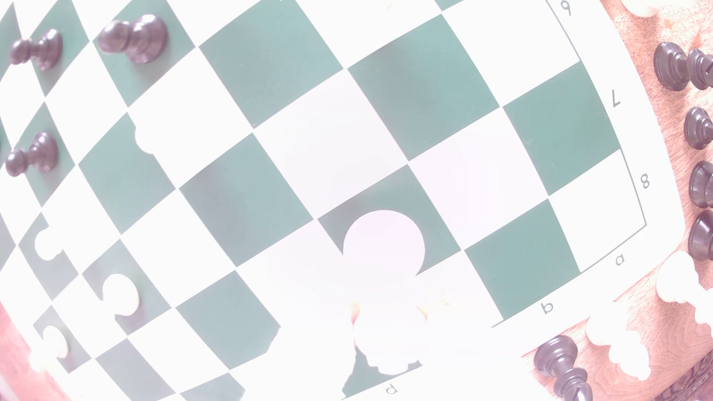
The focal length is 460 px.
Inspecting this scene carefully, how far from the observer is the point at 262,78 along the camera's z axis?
0.455ft

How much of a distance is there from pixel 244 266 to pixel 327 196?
0.04 metres

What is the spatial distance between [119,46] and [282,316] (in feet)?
0.38

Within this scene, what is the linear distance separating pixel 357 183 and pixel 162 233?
0.251ft

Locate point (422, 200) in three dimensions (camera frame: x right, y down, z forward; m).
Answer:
(0.016, -0.003, 0.152)

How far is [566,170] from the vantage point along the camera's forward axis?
0.487 feet

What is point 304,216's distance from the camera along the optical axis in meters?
0.15

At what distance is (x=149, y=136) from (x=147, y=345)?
94 millimetres

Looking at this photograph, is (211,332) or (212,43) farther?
(211,332)

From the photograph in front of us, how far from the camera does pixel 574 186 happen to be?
5.92 inches

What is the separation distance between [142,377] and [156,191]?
0.10m

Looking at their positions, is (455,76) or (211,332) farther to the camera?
(211,332)

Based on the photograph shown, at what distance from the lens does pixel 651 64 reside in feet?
0.45

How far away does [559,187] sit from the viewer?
0.493 feet

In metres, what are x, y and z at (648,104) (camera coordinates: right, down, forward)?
(0.104, -0.040, 0.140)

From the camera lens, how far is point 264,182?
150 mm

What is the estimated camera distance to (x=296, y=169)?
0.487 ft

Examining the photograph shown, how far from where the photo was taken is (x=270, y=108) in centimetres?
14.2

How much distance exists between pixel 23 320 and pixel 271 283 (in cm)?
16.9

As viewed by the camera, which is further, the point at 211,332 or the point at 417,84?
the point at 211,332

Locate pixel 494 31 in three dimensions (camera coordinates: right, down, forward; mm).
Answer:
(39, -58, 134)
